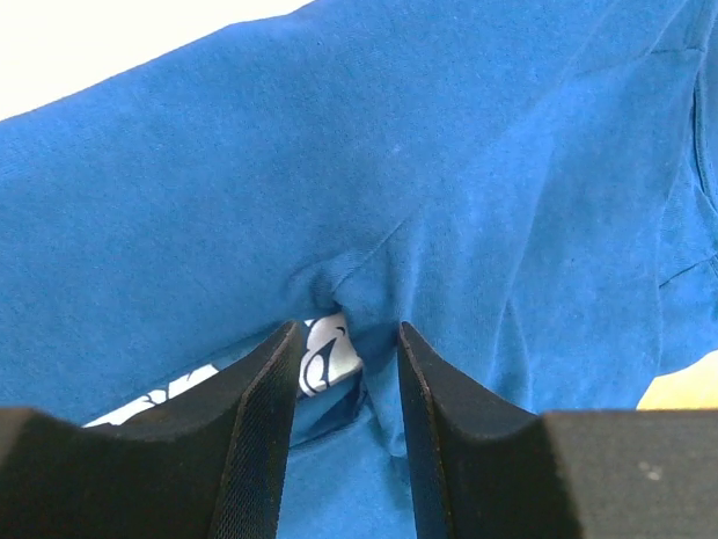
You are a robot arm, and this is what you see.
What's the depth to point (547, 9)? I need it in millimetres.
It's roughly 146 mm from the lens.
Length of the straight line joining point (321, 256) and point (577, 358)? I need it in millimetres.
Around 137 mm, point to point.
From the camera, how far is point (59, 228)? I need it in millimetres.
It's about 122 mm away.
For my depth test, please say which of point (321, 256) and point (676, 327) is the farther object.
It's point (676, 327).
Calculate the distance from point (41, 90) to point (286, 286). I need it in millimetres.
Close to 85 mm.
